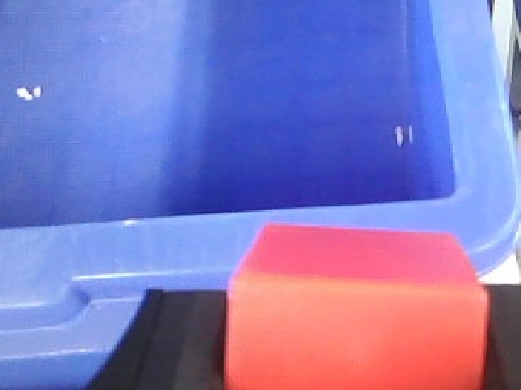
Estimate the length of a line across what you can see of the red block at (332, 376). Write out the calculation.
Physical size: about 3.2 cm
Opposite edges: (224, 374), (482, 381)
Size in pixels = sqrt((482 - 224)^2 + (381 - 374)^2) = 258 px
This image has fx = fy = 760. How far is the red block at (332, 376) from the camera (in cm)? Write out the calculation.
Distance from the camera = focal length * physical size / size in pixels = 760 * 3.2 / 258 = 9.4 cm
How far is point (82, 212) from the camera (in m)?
0.392
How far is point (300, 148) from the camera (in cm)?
40.4
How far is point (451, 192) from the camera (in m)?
0.210
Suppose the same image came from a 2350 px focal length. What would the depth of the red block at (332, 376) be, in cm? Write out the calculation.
Distance from the camera = focal length * physical size / size in pixels = 2350 * 3.2 / 258 = 29.1 cm
